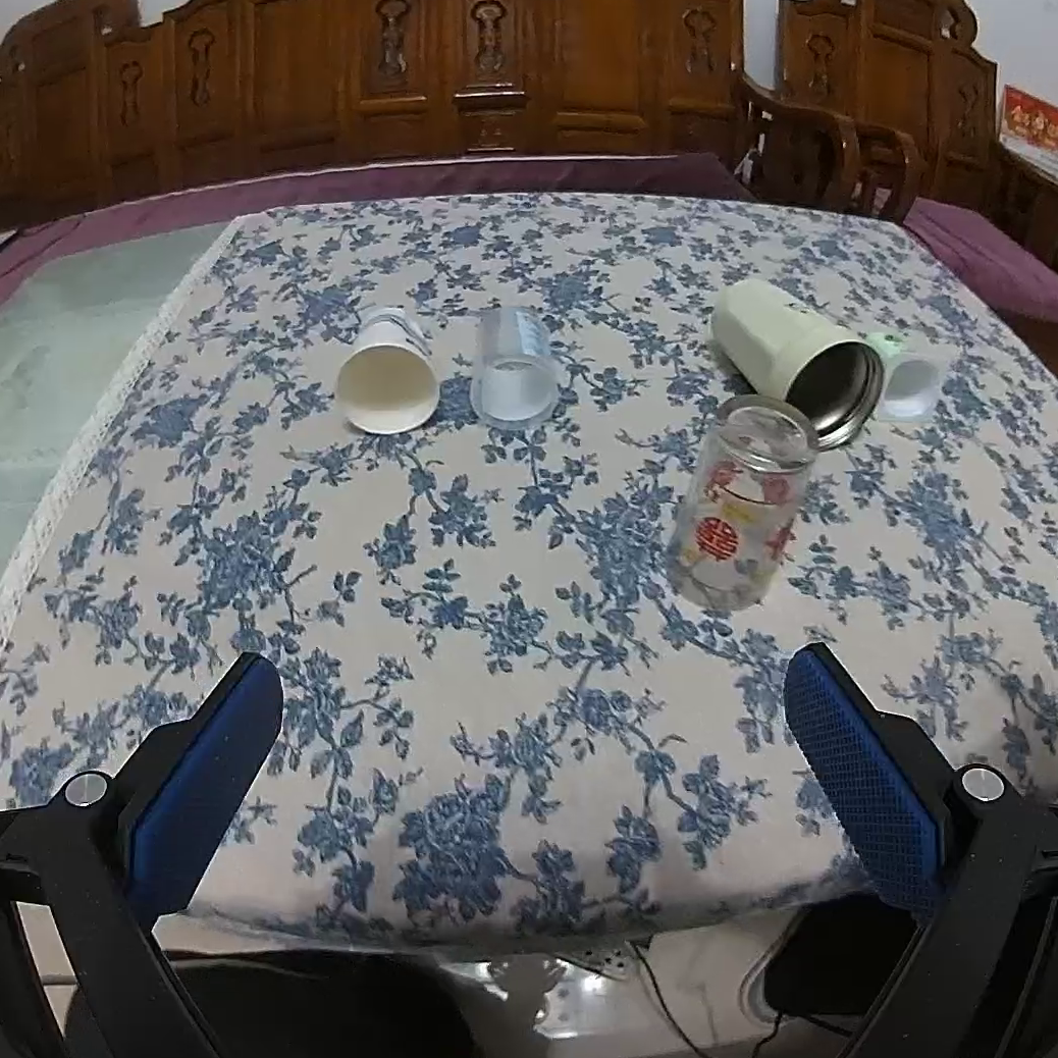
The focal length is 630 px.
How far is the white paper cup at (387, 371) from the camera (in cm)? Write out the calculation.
Physical span ≈ 6.2 cm
Edges: (340, 371), (433, 371)
Apparent span = 433 − 340 = 93 px
Depth = focal length × physical span ÷ apparent span = 630 × 6.2 ÷ 93 = 42.0 cm
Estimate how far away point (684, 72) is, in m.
1.214
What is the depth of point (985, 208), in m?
1.311
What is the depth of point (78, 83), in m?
1.076
